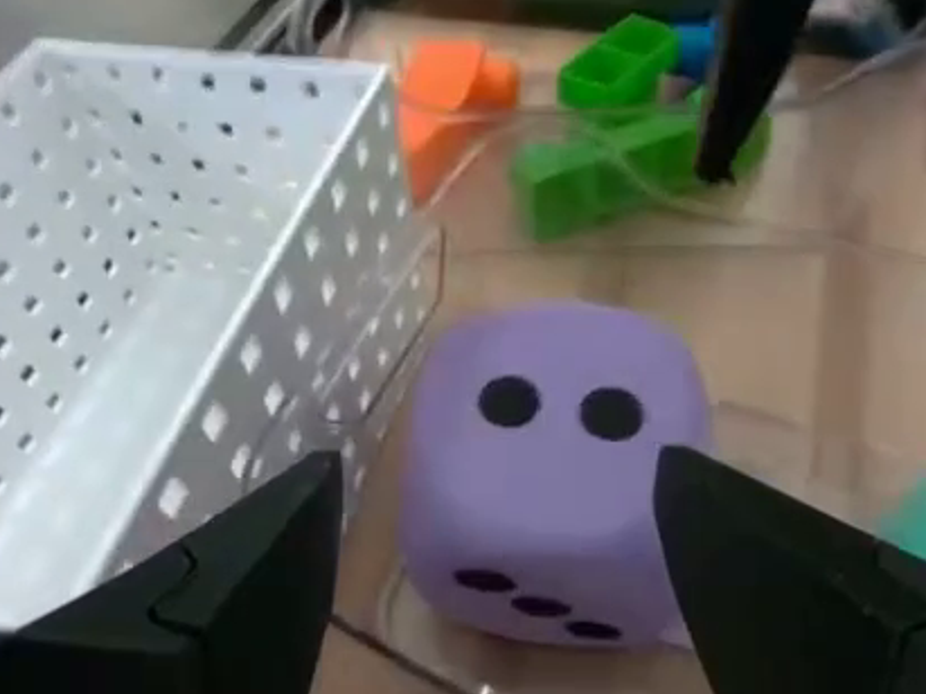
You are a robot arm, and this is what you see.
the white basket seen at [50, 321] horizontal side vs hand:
Left
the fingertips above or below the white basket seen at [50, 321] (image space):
Below
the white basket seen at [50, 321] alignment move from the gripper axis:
Left by 6.6 in, then down by 1.3 in
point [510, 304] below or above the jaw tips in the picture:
Above
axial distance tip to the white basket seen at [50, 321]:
7.2 in
